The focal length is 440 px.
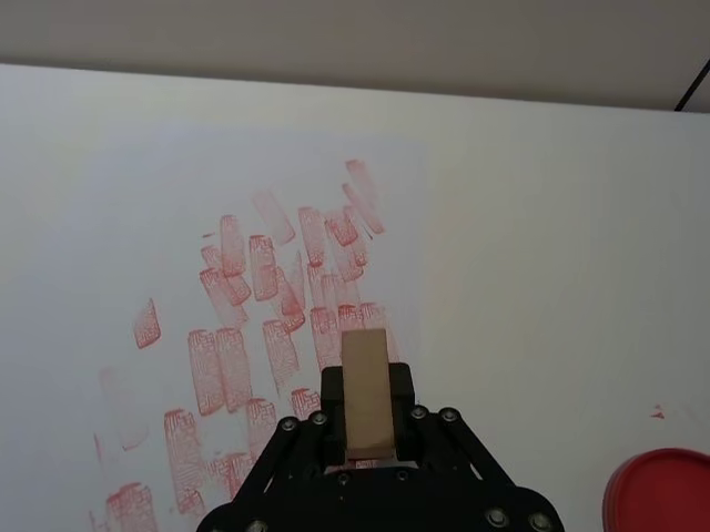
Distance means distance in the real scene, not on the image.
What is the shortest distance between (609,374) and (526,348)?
3.8cm

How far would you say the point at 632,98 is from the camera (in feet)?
0.928

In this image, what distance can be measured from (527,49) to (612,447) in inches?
8.99

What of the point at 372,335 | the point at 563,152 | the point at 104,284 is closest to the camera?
the point at 372,335

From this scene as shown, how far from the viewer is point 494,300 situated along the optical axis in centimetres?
21.9

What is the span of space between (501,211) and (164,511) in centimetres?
21.8

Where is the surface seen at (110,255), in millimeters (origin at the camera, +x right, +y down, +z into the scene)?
(-133, -6, 237)

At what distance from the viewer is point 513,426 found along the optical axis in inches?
7.45

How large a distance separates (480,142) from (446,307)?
117 mm

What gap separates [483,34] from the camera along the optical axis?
26.6 centimetres

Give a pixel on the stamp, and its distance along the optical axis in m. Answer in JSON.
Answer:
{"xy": [365, 388], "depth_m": 0.162}

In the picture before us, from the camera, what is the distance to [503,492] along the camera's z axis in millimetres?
111

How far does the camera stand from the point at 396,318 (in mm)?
215

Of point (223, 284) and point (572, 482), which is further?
point (223, 284)

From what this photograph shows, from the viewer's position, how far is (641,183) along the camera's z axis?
0.251m

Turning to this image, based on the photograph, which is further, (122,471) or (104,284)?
(104,284)

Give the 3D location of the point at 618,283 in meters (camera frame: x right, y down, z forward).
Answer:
(0.135, 0.009, 0.221)

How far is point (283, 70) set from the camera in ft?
1.010
